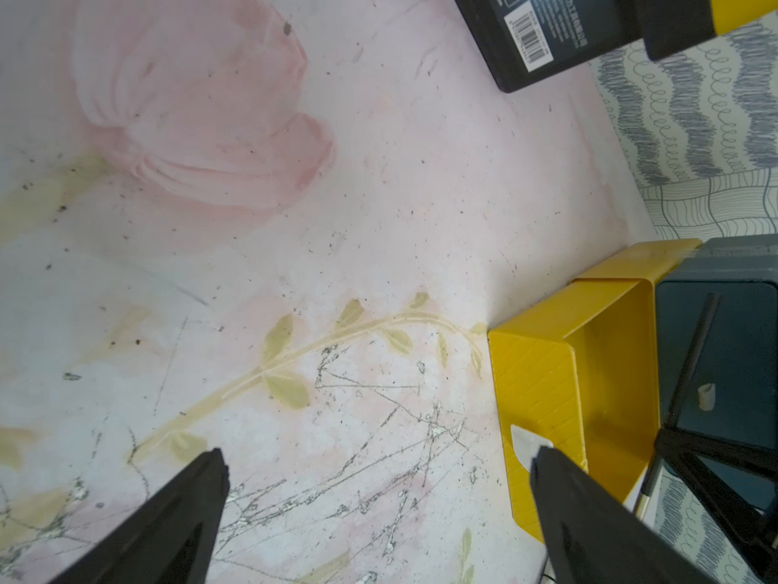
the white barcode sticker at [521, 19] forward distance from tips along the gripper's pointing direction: 8.6 in
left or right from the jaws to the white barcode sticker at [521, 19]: right
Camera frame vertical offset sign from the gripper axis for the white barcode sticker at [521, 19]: up
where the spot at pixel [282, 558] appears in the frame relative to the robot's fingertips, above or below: below
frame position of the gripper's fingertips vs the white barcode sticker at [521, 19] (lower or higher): lower
